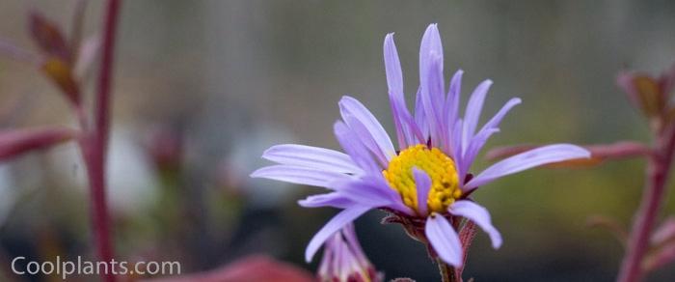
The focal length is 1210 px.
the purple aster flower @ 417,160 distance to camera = 139 mm
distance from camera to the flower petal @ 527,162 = 126 mm
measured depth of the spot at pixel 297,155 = 131 mm
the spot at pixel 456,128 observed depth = 131 mm
